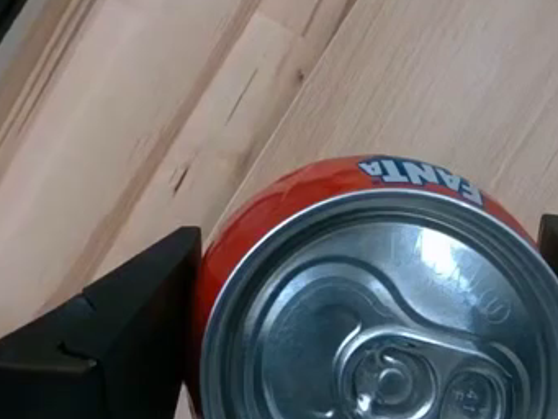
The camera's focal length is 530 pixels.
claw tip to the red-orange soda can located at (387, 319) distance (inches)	1.6
